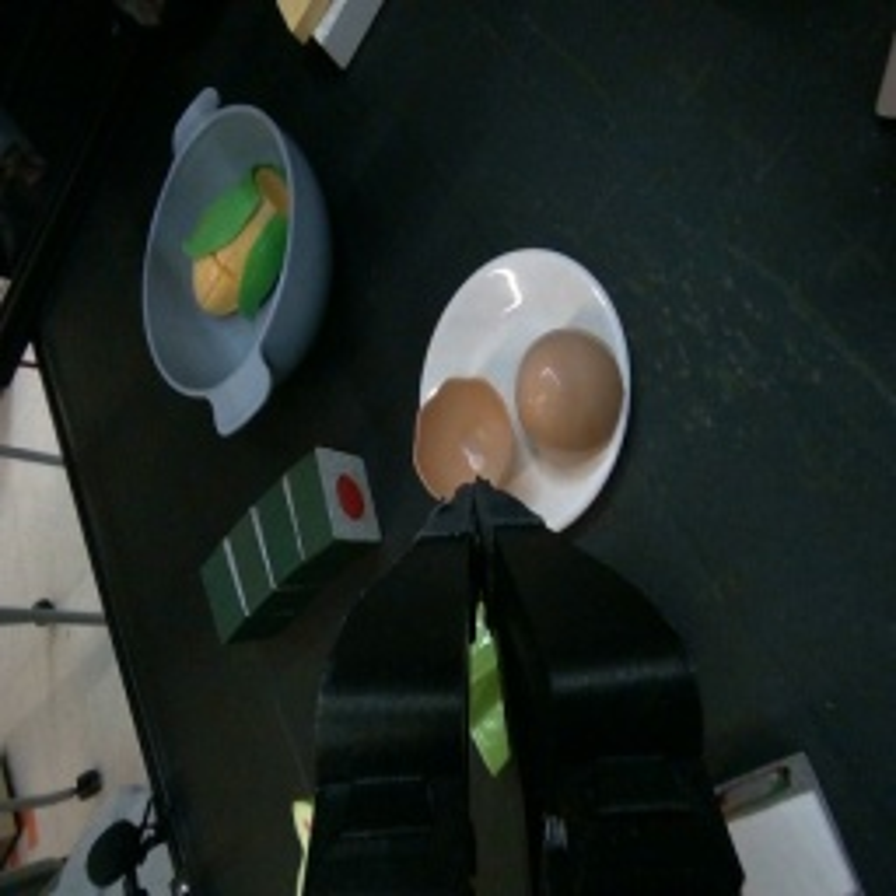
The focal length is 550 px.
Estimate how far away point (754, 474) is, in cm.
21.3
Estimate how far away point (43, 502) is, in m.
1.638
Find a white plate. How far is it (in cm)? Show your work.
Location: (509, 302)
Opposite edges: (460, 293), (618, 452)
Size in pixels = √((618 − 460)² + (452 − 293)²) = 224 px
Actual size ≈ 10.3 cm
Depth = focal length × actual size / size in pixels = 550 × 10.3 / 224 = 25.3 cm
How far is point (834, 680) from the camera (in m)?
0.190
